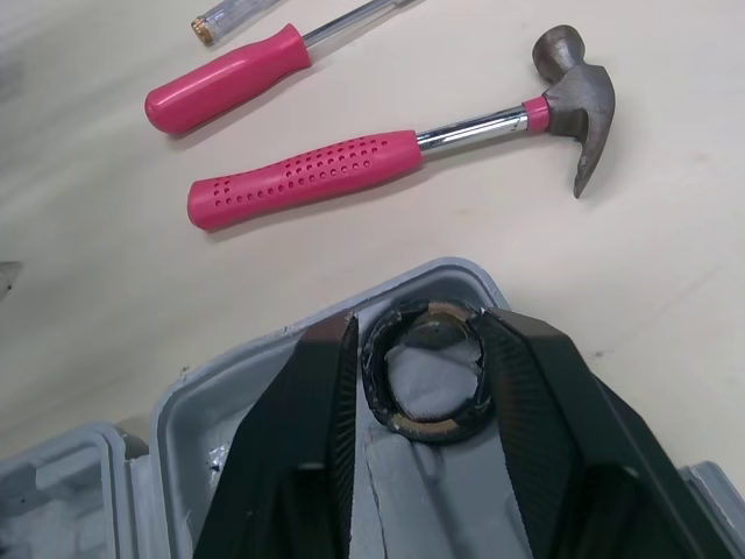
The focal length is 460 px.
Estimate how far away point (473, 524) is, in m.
0.132
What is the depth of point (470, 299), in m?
0.151
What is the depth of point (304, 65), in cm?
24.5
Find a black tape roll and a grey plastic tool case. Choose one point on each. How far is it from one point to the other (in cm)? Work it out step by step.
Black tape roll: at (454, 427), depth ≈ 13.5 cm
Grey plastic tool case: at (86, 495), depth ≈ 16.1 cm
Difference in the image plane ≈ 13.1 cm
Depth difference = 16.1 - 13.5 = 2.6 cm
Straight-line distance = sqrt(difference in the image plane^2 + depth difference^2) = sqrt(13.1^2 + 2.6^2) = 13.4 cm
